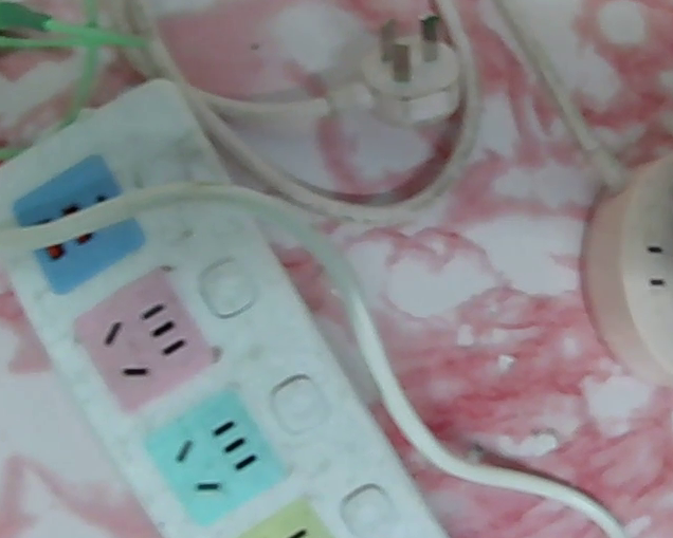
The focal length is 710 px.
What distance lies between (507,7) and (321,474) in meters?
0.205

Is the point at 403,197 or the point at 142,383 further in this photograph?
the point at 403,197

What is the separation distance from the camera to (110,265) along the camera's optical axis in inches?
8.37

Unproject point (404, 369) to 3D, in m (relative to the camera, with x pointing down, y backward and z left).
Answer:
(0.037, -0.260, -0.025)

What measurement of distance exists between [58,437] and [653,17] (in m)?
0.317

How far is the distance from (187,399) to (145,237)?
0.051 metres

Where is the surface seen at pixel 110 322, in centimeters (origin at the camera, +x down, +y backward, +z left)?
(1.6, -21.1, 6.9)

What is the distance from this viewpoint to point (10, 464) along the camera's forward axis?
0.226 meters

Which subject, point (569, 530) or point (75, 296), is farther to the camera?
point (569, 530)

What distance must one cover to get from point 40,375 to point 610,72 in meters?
0.266

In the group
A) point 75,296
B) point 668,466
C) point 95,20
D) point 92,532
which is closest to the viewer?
point 75,296

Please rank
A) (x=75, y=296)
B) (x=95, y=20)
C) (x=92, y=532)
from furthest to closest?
(x=95, y=20)
(x=92, y=532)
(x=75, y=296)

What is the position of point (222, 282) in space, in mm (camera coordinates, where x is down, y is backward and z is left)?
(4, -220, 35)

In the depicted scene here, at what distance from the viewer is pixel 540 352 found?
0.272m

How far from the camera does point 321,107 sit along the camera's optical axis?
0.864 ft

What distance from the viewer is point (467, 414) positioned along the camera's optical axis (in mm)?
263

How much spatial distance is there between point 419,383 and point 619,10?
19.8 cm

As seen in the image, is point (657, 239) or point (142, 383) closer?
point (142, 383)

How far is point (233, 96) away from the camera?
0.847 feet

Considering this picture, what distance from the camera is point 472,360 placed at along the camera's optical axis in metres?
0.266

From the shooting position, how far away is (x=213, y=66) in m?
0.258

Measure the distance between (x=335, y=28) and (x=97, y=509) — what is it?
20.1 cm

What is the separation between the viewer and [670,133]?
299 mm
